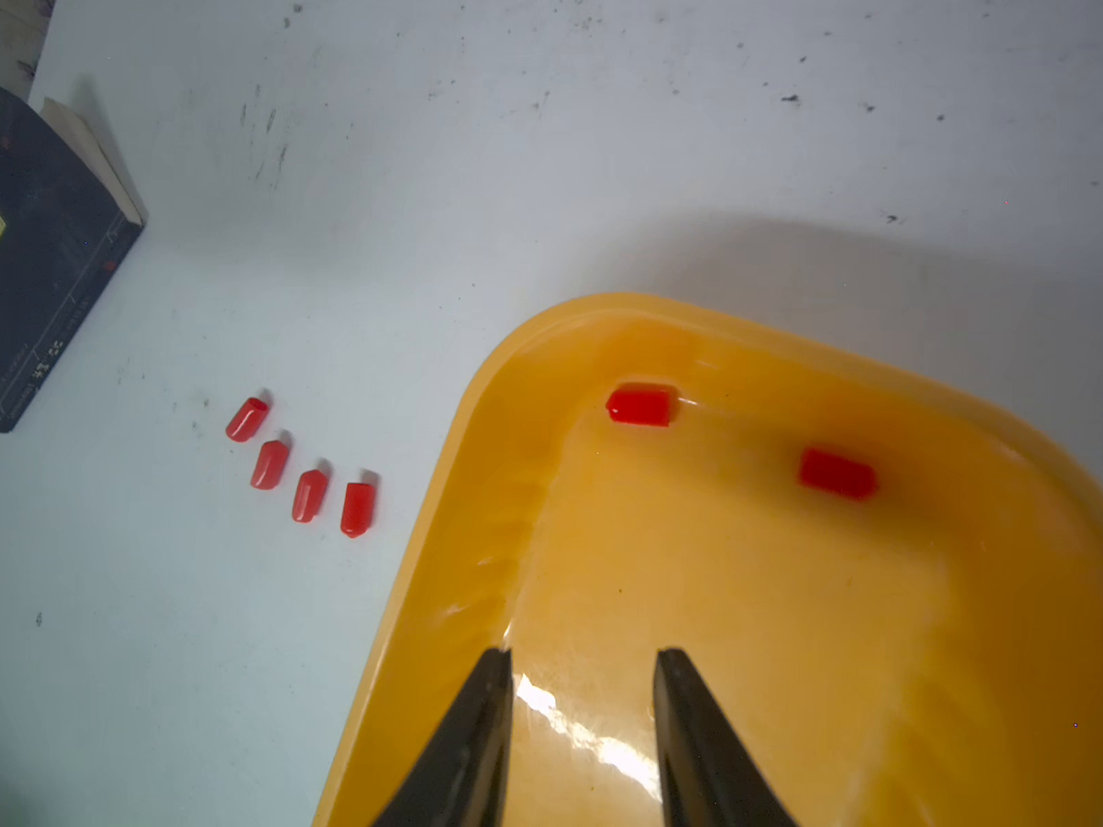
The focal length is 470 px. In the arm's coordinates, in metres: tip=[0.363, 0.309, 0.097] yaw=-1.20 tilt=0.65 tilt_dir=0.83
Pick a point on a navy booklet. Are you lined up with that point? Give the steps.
Navy booklet: at (44, 228)
Going straight down, the gripper lands at: (648, 579)
Gap right in the image ≈ -0.372 m
Gap up in the image ≈ 0.176 m
Image right, in the arm's axes = (cos(yaw), sin(yaw)) = (cos(-1.20), sin(-1.20)) = (0.362, -0.932)
Image up, in the arm's axes = (-sin(yaw), cos(yaw)) = (0.932, 0.362)
Move = gap right × image right + gap up × image up = -0.372 × (0.362, -0.932) + 0.176 × (0.932, 0.362) = (0.029, 0.410) m
Target = tip + move = (0.363, 0.309) + (0.029, 0.410) = (0.392, 0.719) m
Distance to move = √(0.029² + 0.410²) = 0.411 m
Lined up (within 0.02 m)? 0.411 ≥ 0.02, so no
